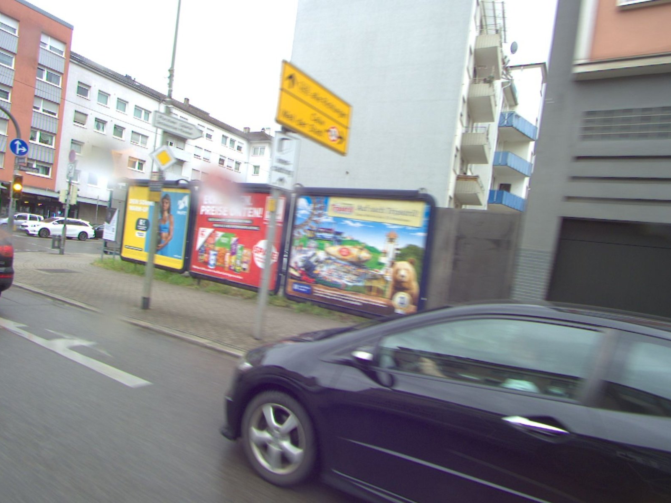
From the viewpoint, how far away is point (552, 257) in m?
7.82

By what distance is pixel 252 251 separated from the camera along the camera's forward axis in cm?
1157

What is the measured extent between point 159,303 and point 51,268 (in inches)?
264

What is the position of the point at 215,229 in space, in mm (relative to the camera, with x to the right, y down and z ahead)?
(-3659, -652, 12390)

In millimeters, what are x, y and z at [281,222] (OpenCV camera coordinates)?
(-1467, -750, 11096)

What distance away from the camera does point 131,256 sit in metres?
14.6

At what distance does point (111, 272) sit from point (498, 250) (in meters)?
12.7

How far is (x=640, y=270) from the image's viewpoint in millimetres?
7384

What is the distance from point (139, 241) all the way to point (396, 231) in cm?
971

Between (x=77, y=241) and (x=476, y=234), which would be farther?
(x=77, y=241)

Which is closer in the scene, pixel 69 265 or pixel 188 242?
pixel 188 242

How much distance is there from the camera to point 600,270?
7.68m

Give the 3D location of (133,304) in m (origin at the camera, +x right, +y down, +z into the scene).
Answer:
(-4.50, 1.14, 8.95)

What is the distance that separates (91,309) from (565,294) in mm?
9113

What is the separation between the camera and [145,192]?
14.4 m

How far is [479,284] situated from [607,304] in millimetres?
2157

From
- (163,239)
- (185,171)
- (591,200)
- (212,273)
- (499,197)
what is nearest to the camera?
(591,200)

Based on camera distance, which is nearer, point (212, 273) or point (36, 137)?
point (212, 273)

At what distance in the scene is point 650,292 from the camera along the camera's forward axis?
23.8ft

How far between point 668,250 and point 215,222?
10.6 m

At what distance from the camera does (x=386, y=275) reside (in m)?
9.38

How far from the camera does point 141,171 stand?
47.2 m

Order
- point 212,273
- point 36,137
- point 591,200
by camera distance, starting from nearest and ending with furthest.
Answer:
point 591,200 < point 212,273 < point 36,137
